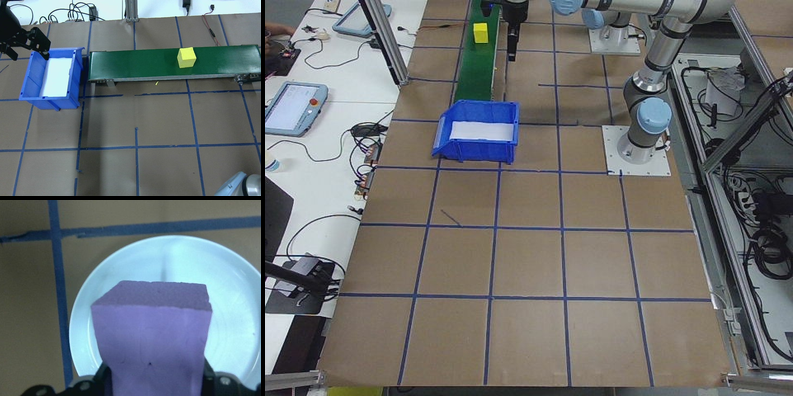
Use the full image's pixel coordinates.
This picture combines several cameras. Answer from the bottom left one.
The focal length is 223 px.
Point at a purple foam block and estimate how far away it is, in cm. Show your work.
Pixel: (154, 333)
Endpoints: (96, 338), (206, 338)
Span in pixels = 206 - 96 = 110 px
Physical span ≈ 5.7 cm
Distance = focal length × physical span / span in pixels = 223 × 5.7 / 110 = 11.6 cm
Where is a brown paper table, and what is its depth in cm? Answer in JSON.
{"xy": [19, 309], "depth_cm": 23.4}
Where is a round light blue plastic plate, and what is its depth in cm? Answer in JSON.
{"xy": [241, 309], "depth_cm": 19.9}
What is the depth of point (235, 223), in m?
0.20
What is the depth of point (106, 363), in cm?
12.8
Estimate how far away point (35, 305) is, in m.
0.23
